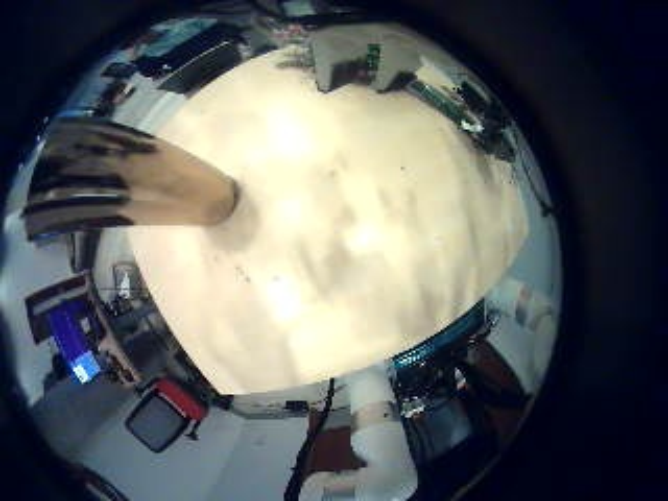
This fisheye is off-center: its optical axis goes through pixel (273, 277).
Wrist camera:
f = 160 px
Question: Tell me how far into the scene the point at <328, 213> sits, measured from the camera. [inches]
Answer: roughly 8.8 inches

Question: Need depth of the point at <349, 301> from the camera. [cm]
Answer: roughly 24.8 centimetres

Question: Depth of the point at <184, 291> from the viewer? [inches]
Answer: roughly 13.1 inches

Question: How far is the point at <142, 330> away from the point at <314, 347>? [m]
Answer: roughly 2.315 metres

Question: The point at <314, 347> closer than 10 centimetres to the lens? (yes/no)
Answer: no

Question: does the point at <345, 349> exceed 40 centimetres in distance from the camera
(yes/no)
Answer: no

